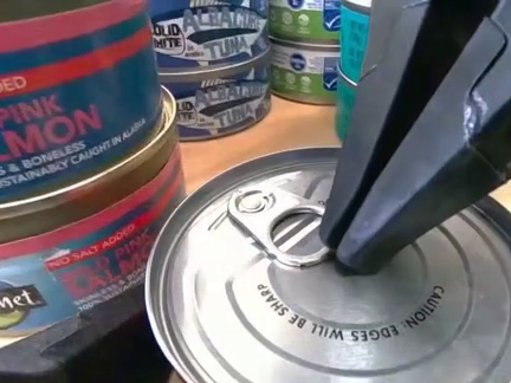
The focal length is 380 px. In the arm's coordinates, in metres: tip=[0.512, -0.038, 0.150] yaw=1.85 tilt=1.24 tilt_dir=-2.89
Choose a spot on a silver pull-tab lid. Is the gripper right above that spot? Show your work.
Silver pull-tab lid: pixel (350, 309)
Where the gripper would land: (340, 282)
Gap right in the picture ~ -0.002 m
Gap up in the picture ~ -0.021 m
Picture right, in the arm's axes = (cos(yaw), sin(yaw)) = (cos(1.85), sin(1.85)) = (-0.276, 0.961)
Picture up, in the arm's axes = (-sin(yaw), cos(yaw)) = (-0.961, -0.276)
Move = gap right * picture right + gap up * picture up = -0.002 * (-0.276, 0.961) + (-0.021) * (-0.961, -0.276) = (0.021, 0.004) m
New position = tip + move = (0.512, -0.038) + (0.021, 0.004) = (0.533, -0.034) m
Length of the move = sqrt(0.021**2 + 0.004**2) = 0.021 m
Lined up (within 0.02 m)? 0.021 >= 0.02, so no
